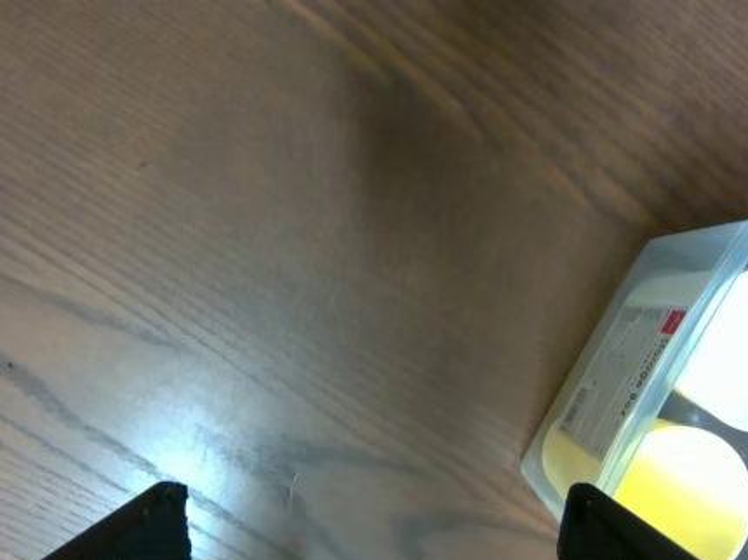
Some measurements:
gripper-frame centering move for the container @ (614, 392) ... 0.120 m right; 0.080 m down
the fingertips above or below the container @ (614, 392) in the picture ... below
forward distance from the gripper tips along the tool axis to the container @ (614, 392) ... 0.156 m
